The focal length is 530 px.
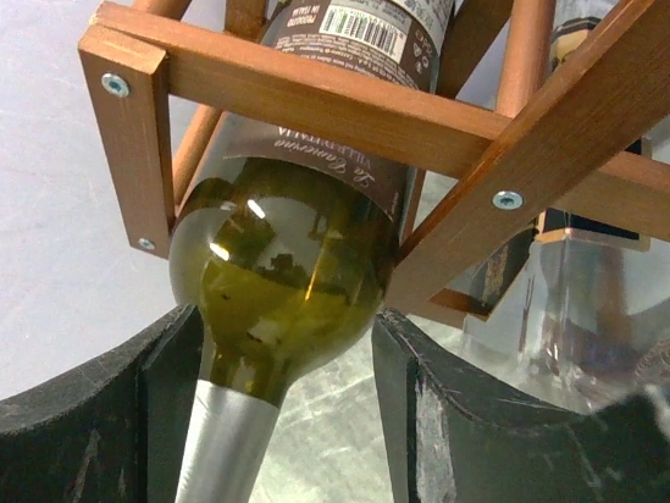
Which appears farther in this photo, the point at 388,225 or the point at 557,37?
the point at 557,37

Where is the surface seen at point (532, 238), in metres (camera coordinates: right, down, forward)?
(0.063, -0.004, 0.174)

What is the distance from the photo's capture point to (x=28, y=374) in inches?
13.23

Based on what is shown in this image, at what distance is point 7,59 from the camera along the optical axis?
0.822 feet

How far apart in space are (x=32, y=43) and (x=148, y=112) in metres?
0.163

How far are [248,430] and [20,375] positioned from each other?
26.4 cm

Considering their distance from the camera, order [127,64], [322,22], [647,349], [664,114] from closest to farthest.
1. [664,114]
2. [127,64]
3. [647,349]
4. [322,22]

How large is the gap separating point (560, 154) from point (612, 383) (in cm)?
7.4

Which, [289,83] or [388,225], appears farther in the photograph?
[388,225]

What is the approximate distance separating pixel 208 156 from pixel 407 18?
8.9 centimetres

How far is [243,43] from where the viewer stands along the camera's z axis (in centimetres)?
13.2

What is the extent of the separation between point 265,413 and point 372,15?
13.9 cm

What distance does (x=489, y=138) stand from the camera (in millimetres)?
128

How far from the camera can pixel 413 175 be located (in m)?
0.192

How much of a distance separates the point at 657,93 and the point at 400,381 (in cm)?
7.1

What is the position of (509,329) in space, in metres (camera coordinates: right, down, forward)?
(0.056, 0.025, 0.175)

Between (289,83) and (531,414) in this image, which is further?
(289,83)

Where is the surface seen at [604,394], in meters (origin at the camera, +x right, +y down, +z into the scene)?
(0.075, 0.040, 0.150)

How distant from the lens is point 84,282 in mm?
325

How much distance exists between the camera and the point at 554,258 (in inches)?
6.53

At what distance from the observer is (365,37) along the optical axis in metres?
0.182

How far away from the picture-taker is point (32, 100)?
0.264 meters

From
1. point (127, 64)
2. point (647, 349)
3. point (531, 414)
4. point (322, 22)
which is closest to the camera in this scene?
point (531, 414)
